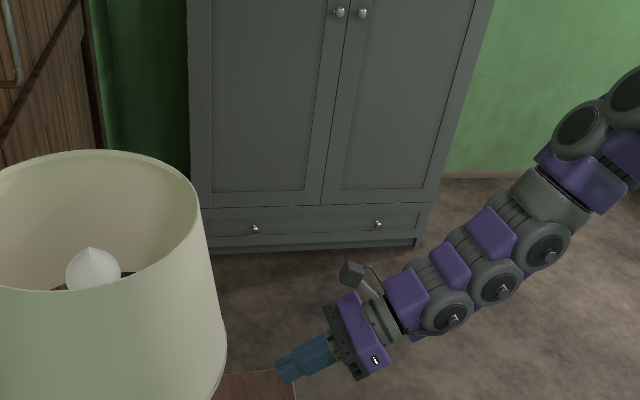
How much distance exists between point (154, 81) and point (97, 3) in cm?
47.4

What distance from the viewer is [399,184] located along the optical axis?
214.6 cm

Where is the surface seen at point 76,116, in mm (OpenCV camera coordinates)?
(-620, -213, 1342)

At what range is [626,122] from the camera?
0.533 m

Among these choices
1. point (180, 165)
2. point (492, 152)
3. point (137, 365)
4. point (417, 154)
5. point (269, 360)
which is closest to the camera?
point (137, 365)

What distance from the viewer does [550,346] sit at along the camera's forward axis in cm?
202.6

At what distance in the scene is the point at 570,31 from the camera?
2545 millimetres

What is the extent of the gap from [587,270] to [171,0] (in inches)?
85.23

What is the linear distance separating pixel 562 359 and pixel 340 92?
4.249 ft

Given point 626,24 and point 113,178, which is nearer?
point 113,178

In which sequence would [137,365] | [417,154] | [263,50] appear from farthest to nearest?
[417,154] → [263,50] → [137,365]

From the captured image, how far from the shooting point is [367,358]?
0.634 meters

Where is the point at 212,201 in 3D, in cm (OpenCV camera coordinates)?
(-40.7, 0.6, 199.6)

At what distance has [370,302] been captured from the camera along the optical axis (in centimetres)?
66.8

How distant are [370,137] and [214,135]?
1.889ft

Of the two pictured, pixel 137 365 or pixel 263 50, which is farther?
pixel 263 50

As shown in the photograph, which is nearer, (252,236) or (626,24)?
(252,236)

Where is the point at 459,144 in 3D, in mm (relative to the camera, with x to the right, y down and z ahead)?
(746, -297, 2816)

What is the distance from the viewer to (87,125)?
1.482m

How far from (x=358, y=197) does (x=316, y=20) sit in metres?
0.743

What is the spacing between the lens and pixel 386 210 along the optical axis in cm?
220.5

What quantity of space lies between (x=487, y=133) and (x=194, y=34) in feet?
5.767

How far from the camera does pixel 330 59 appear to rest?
1.753 m
